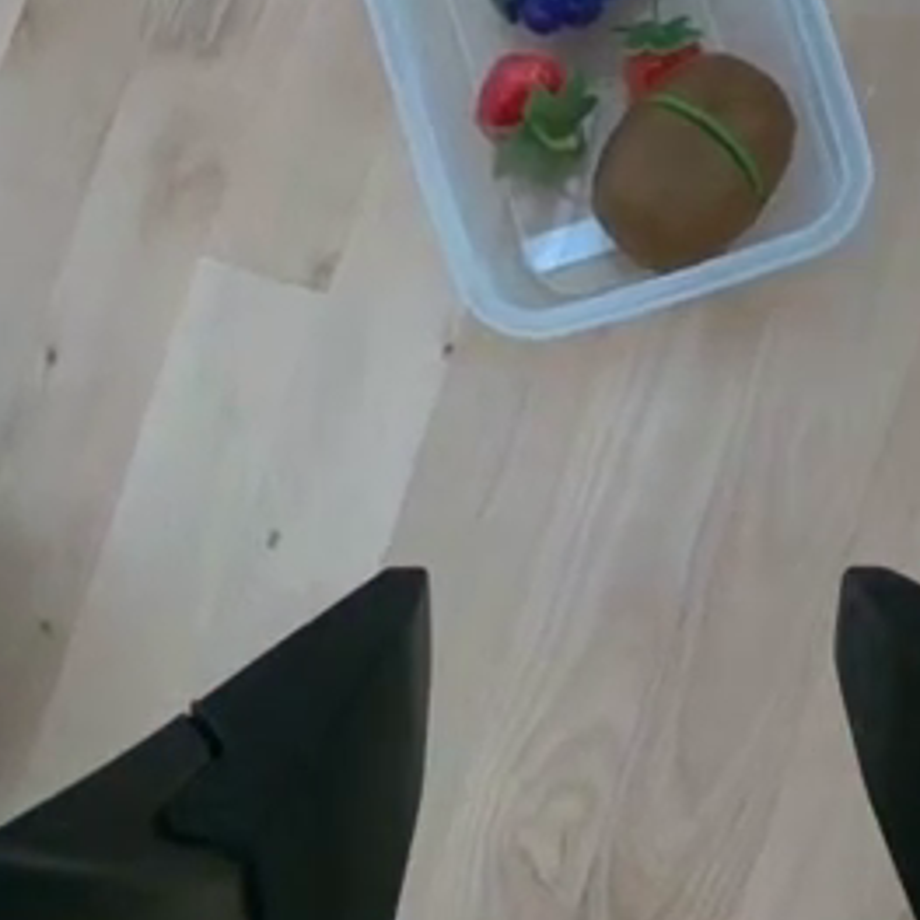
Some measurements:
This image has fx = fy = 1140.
Would turning the camera right reduce the error in centring the brown fruit located at (x=697, y=152)? Yes.
Ignoring the half of the frame that the brown fruit located at (x=697, y=152) is in, which half remains to look at, right or left? Left.
